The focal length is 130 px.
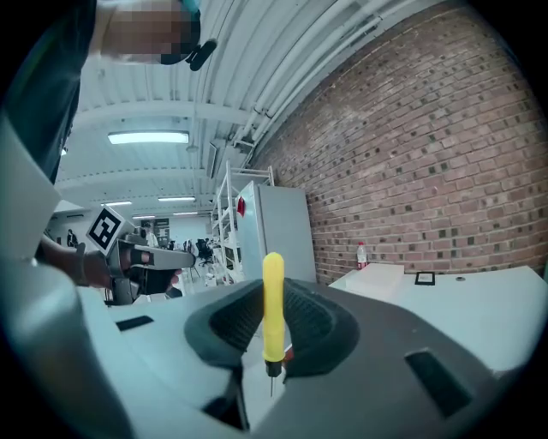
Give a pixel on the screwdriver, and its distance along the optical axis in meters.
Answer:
(271,296), 0.104 meters

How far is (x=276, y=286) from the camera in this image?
105 mm

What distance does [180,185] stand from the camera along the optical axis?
135.09 inches

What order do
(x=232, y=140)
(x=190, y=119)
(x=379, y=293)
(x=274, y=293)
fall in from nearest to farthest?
(x=274, y=293), (x=379, y=293), (x=190, y=119), (x=232, y=140)

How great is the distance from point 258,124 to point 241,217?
147.6 centimetres

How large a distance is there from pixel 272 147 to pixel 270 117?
0.473 meters

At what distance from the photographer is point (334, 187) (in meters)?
1.028

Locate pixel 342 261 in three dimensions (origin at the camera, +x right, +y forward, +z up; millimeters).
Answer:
(587, 988, -370)

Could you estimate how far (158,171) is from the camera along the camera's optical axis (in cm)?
239.8

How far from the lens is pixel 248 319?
0.266ft

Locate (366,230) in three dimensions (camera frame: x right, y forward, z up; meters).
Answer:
(0.674, 0.813, -0.086)

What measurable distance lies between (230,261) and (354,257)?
1.960 m

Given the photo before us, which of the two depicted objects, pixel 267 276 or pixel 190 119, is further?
pixel 190 119

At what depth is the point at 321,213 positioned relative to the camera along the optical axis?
1.167 m

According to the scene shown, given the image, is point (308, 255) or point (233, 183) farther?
point (233, 183)

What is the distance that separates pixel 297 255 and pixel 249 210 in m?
0.549

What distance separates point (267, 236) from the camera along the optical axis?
0.951 metres

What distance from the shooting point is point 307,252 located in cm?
113.7
